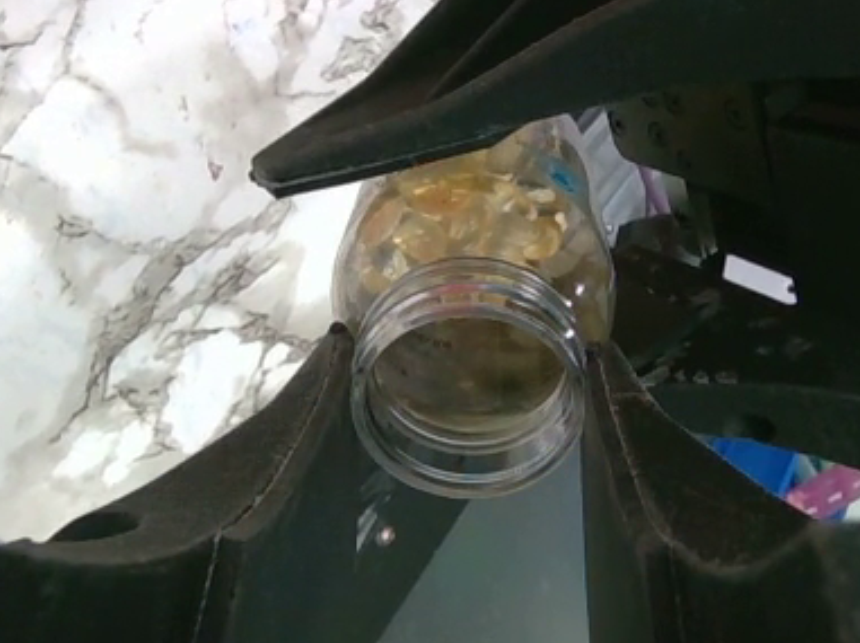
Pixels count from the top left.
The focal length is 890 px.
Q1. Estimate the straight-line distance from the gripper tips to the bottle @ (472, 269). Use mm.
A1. 19 millimeters

